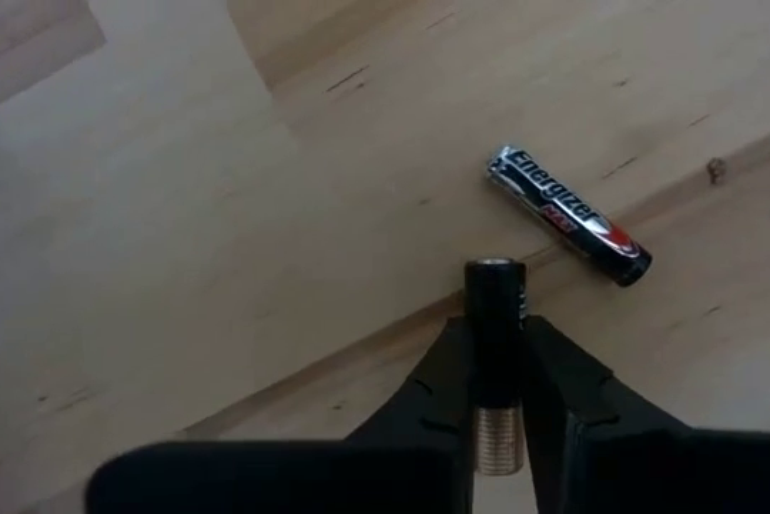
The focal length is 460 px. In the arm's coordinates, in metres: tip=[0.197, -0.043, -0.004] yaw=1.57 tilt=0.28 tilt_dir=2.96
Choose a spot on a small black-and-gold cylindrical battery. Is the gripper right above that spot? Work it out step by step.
Small black-and-gold cylindrical battery: at (495, 343)
Where the gripper would land: (480, 335)
Offset right in the picture: about 0.001 m
Offset up in the picture: about 0.002 m
Picture right, in the arm's axes = (cos(yaw), sin(yaw)) = (cos(1.57), sin(1.57)) = (0.001, 1.000)
Picture up, in the arm's axes = (-sin(yaw), cos(yaw)) = (-1.000, 0.001)
Move = offset right * picture right + offset up * picture up = 0.001 * (0.001, 1.000) + 0.002 * (-1.000, 0.001) = (-0.002, 0.001) m
Target = tip + move = (0.197, -0.043) + (-0.002, 0.001) = (0.195, -0.042) m
Distance to move = sqrt((-0.002)^2 + 0.001^2) = 0.002 m
Lined up (within 0.02 m)? 0.002 < 0.02, so yes
